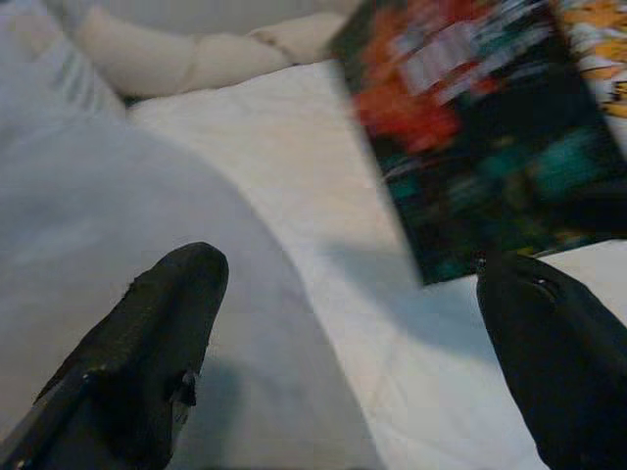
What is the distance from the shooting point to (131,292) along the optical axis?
0.248 ft

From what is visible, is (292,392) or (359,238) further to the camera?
(359,238)

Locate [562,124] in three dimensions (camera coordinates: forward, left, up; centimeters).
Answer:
(21.0, -12.9, 5.8)

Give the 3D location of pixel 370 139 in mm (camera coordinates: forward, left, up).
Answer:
(308, -41, 74)

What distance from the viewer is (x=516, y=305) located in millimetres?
84

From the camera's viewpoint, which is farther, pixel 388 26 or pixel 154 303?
pixel 388 26

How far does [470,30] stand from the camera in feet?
0.75

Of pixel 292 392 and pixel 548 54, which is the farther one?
pixel 548 54

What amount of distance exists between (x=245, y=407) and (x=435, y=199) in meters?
0.20

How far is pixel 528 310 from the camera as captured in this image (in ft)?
0.26

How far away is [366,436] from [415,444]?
0.03 m

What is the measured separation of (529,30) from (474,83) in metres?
0.04

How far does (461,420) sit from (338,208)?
0.977 ft

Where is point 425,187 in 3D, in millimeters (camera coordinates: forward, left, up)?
(281, -76, 33)

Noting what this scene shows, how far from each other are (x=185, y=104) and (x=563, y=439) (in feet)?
3.16

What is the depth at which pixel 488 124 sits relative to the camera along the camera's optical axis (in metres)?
0.24

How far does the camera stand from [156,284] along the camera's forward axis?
7.7 cm

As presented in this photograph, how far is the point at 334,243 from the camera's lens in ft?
1.48

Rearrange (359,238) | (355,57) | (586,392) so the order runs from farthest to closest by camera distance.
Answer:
(359,238) → (355,57) → (586,392)

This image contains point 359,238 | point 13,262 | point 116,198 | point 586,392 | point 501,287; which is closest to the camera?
point 586,392

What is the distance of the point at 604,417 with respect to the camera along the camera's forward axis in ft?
0.20

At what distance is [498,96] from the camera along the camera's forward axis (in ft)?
0.75
